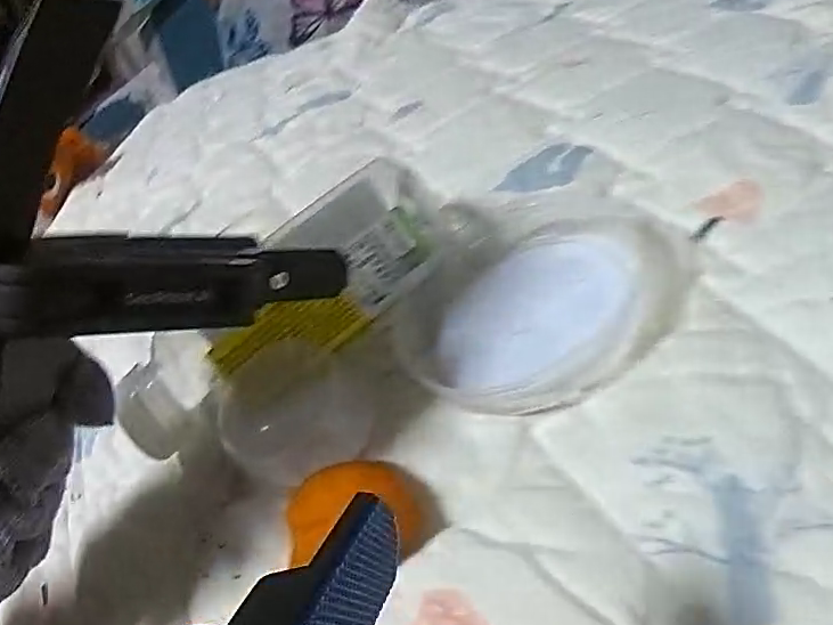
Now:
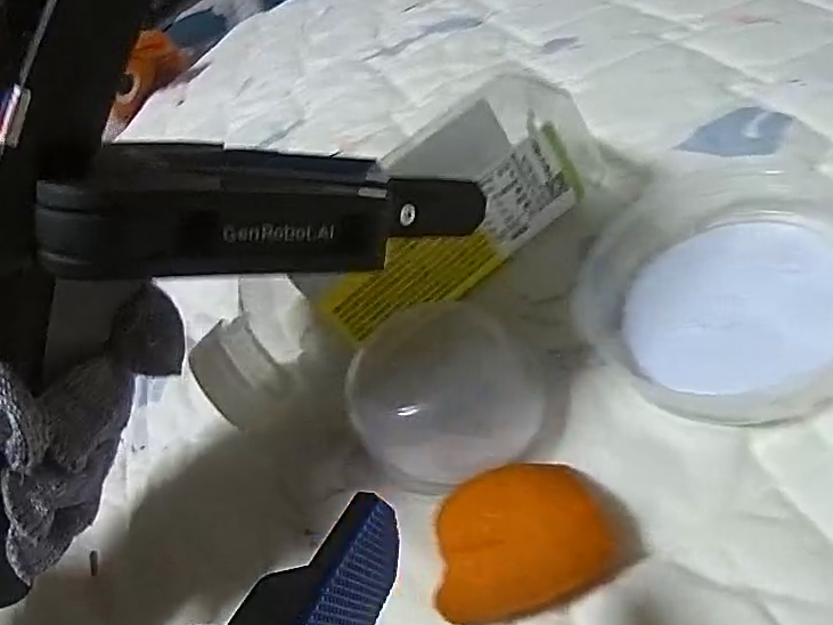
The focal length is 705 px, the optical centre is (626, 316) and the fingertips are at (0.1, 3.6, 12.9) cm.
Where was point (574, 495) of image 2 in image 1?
[388, 481]
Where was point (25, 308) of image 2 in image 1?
out of view
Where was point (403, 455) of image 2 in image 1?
[264, 465]
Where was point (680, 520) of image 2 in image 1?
[472, 494]
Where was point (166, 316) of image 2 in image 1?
[97, 376]
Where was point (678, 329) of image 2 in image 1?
[478, 341]
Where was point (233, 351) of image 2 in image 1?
[147, 399]
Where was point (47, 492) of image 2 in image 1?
[9, 523]
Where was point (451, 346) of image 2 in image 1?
[299, 375]
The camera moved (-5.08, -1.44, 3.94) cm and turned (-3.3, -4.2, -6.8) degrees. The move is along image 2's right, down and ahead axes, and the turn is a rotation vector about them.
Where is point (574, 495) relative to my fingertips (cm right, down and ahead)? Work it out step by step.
In image 1: (388, 481)
Lens distortion: too large to triangulate
Estimated depth ≈ 16.9 cm
Right of the camera = (x - centre x) * depth / focal length = (574 - 626) * 16.9 / 705 = -1.2 cm
Down from the camera = (y - centre y) * depth / focal length = (495 - 316) * 16.9 / 705 = 4.3 cm
From the fingertips = (right, down, depth) - fingertips = (-1.2, 4.3, 16.9) - (0.1, 3.6, 12.9) = (-1.3, 0.7, 4.0) cm
Would closing now pinch that exact spot? no
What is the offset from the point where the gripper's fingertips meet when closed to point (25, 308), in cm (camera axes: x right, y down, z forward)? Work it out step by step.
In image 1: out of view, so can't triangulate
Estimated depth ≈ 11.7 cm
Right of the camera ≈ -13.7 cm
Down from the camera ≈ -0.2 cm
From the fingertips = (right, down, depth) - fingertips = (-13.7, -0.2, 11.7) - (0.1, 3.6, 12.9) = (-13.8, -3.8, -1.2) cm
Would closing now pinch that exact spot? no
